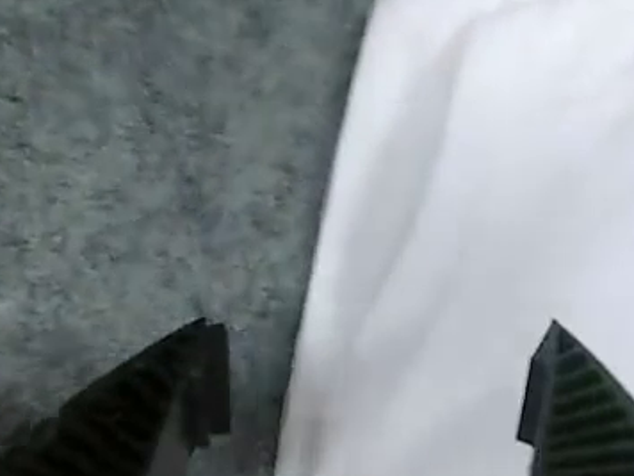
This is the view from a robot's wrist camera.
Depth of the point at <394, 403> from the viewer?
174 millimeters
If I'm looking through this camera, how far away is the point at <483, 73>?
146 millimeters
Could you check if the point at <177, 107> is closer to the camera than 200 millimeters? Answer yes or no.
Yes
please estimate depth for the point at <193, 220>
149 millimeters
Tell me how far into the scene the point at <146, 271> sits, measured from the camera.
152 millimeters
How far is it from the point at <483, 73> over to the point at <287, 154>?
38 millimeters
